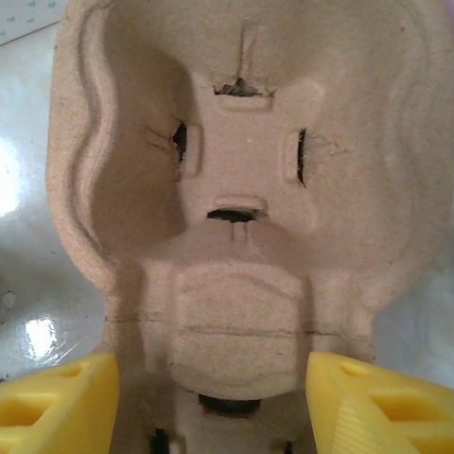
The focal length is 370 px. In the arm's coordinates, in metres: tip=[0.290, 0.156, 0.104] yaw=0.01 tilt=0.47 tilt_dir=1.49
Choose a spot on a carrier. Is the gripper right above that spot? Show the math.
Carrier: at (239, 189)
Spot straight below the gripper: (212, 364)
Gap right in the image ≈ 0.012 m
Gap up in the image ≈ 0.051 m
Image right, in the arm's axes = (cos(yaw), sin(yaw)) = (cos(0.01), sin(0.01)) = (1.000, 0.010)
Image up, in the arm's axes = (-sin(yaw), cos(yaw)) = (-0.010, 1.000)
Move = gap right × image right + gap up × image up = 0.012 × (1.000, 0.010) + 0.051 × (-0.010, 1.000) = (0.011, 0.051) m
Target = tip + move = (0.290, 0.156) + (0.011, 0.051) = (0.301, 0.207) m
Length of the move = √(0.011² + 0.051²) = 0.052 m
Lined up (within 0.02 m)? 0.052 ≥ 0.02, so no
